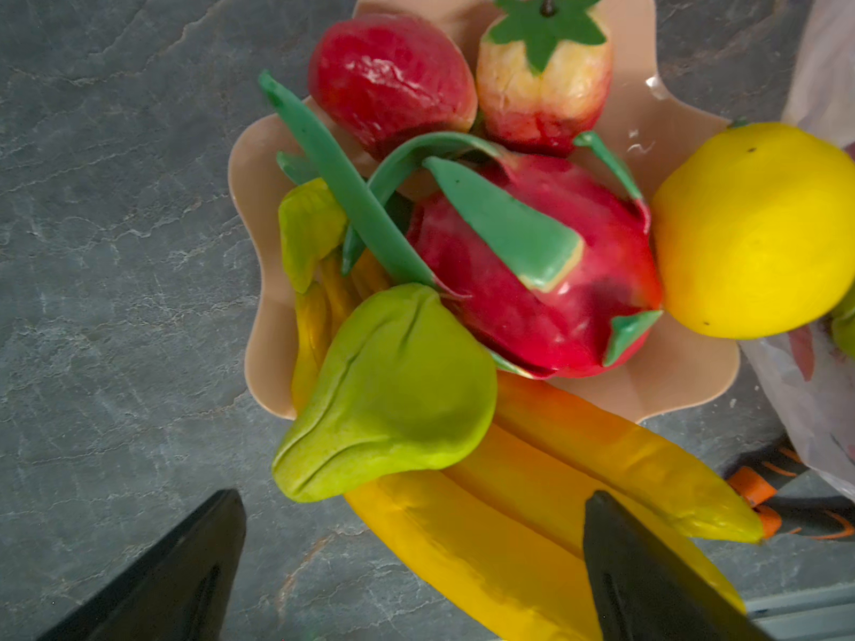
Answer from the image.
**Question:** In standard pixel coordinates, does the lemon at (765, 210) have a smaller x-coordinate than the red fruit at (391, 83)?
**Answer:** no

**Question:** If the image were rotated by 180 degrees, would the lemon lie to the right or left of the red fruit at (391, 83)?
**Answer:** left

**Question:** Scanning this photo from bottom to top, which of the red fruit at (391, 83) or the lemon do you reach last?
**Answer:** the red fruit

